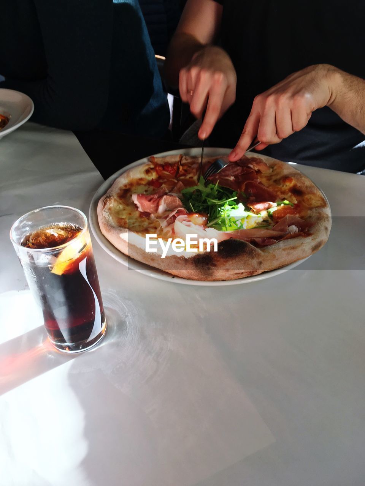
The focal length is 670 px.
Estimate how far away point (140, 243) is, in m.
0.781
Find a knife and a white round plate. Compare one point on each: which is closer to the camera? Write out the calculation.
Knife: pixel (201, 161), depth ≈ 93.1 cm
White round plate: pixel (153, 270), depth ≈ 76.5 cm
Depths: 76.5 < 93.1
Answer: white round plate
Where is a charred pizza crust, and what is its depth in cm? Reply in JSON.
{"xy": [229, 249], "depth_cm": 76.3}
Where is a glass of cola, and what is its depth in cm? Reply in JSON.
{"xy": [61, 274], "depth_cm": 63.1}
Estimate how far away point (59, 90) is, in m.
1.074
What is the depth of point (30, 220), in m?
0.672
